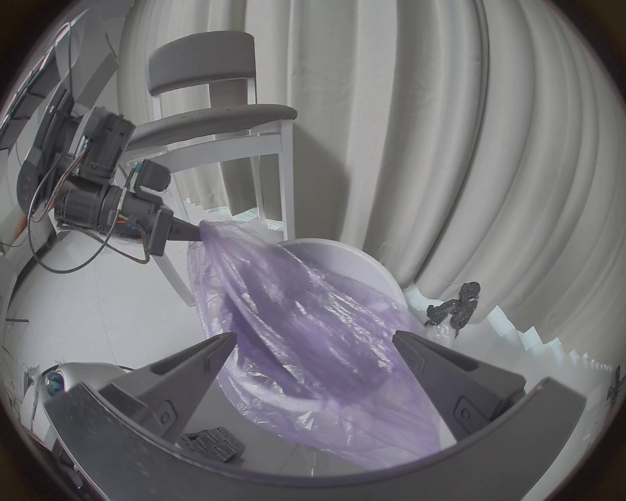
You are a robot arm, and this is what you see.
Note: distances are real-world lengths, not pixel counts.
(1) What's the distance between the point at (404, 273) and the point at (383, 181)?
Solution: 24.3 centimeters
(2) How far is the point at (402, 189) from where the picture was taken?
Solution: 37.4 centimeters
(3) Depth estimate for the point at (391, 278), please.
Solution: 21.2 centimeters
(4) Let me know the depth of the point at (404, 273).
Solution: 42.0 centimeters
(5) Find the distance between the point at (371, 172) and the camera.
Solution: 36.0 centimeters
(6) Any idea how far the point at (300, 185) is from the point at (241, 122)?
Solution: 25.0 centimeters
